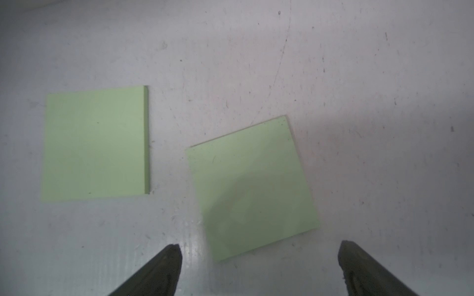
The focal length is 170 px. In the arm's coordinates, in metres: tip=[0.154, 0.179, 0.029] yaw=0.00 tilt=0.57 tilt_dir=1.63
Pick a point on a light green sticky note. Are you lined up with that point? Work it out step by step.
Light green sticky note: at (96, 126)
Where the gripper would land: (252, 233)
Error right in the image ≈ -0.118 m
Error up in the image ≈ 0.072 m
Image right, in the arm's axes = (cos(yaw), sin(yaw)) = (cos(0.00), sin(0.00)) = (1.000, 0.000)
Image up, in the arm's axes = (-sin(yaw), cos(yaw)) = (0.000, 1.000)
Move = error right × image right + error up × image up = -0.118 × (1.000, 0.000) + 0.072 × (0.000, 1.000) = (-0.118, 0.072) m
New position = tip + move = (0.154, 0.179) + (-0.118, 0.072) = (0.036, 0.251) m
Length of the move = √((-0.118)² + 0.072²) = 0.138 m
Lined up (within 0.02 m)? 0.138 ≥ 0.02, so no
